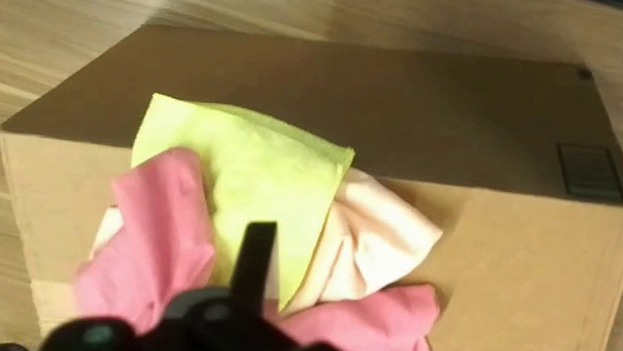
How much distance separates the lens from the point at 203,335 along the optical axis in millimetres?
110

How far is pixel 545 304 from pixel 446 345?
8.2 cm

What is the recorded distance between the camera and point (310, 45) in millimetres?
674

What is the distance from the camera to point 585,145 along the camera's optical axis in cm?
49.3

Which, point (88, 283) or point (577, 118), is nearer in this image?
point (88, 283)

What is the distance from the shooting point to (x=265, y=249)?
14.0cm

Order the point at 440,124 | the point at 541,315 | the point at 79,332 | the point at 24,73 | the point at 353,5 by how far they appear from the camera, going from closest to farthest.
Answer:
the point at 79,332 → the point at 541,315 → the point at 440,124 → the point at 353,5 → the point at 24,73

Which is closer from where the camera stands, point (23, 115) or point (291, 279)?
point (291, 279)

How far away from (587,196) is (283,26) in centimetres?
37.0

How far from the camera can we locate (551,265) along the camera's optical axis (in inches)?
17.71

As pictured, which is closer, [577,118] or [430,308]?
[430,308]

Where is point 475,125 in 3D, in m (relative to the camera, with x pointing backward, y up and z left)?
(-0.518, 0.040, -0.129)

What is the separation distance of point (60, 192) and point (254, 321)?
43.8 cm

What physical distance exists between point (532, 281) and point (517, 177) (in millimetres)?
74

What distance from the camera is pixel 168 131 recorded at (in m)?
0.466

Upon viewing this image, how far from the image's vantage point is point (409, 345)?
48.2 centimetres

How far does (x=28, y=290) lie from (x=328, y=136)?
2.166ft

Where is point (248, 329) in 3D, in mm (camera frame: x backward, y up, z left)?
(-111, -25, 10)

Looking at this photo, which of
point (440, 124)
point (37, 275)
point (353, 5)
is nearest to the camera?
point (440, 124)

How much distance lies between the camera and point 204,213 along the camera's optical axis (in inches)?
17.13

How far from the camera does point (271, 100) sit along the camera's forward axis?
1.801 ft

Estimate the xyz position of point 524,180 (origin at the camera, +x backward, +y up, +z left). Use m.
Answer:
(-0.445, -0.003, -0.144)
